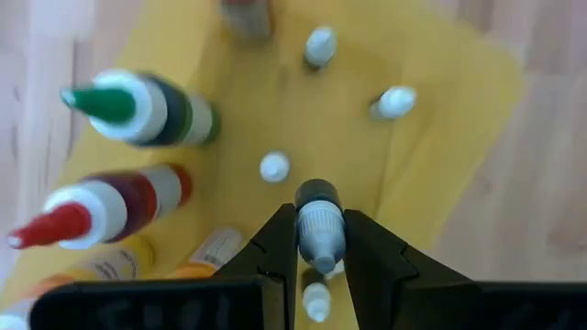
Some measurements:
Horizontal position check: is the white cap seen at (273, 168) right or left of the small vial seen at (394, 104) in the image?
left

Within the camera frame, is the small vial situated up or down from the white cap seen at (273, 168)?
up

For grasp planning: is the width of the white cap seen at (273, 168) more than 44 mm? Yes or no?
no

